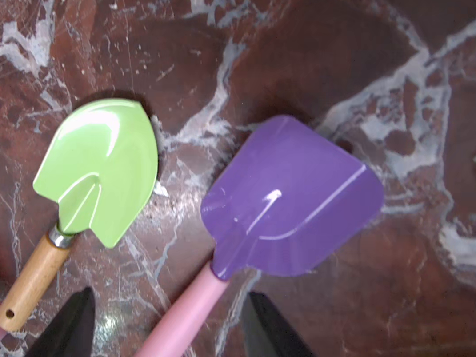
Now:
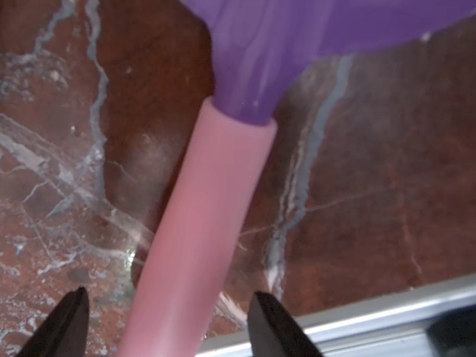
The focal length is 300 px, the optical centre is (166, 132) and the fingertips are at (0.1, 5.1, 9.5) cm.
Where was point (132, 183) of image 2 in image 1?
[170, 278]
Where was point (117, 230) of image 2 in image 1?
[155, 295]
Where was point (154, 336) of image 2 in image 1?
[161, 349]
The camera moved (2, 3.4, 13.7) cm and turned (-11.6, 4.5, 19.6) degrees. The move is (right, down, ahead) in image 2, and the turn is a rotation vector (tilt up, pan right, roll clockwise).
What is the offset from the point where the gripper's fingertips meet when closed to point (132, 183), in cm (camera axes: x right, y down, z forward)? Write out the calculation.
In image 1: (170, 278)
Lens distortion: small, but non-square pixels can throw off triangulation
Estimated depth ~ 9.2 cm
Right of the camera ~ -1.0 cm
Down from the camera ~ 1.4 cm
Offset = (right, down, depth) - fingertips = (-1.0, 1.4, 9.2) - (0.1, 5.1, 9.5) = (-1.1, -3.7, -0.3) cm
Is that point where the fingertips would close? no
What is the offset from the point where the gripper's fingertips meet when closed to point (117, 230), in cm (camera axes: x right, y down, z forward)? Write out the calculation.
In image 1: (155, 295)
Lens distortion: small, but non-square pixels can throw off triangulation
Estimated depth ~ 10.2 cm
Right of the camera ~ -1.7 cm
Down from the camera ~ 3.1 cm
Offset = (right, down, depth) - fingertips = (-1.7, 3.1, 10.2) - (0.1, 5.1, 9.5) = (-1.8, -2.0, 0.7) cm
Is that point where the fingertips would close? maybe
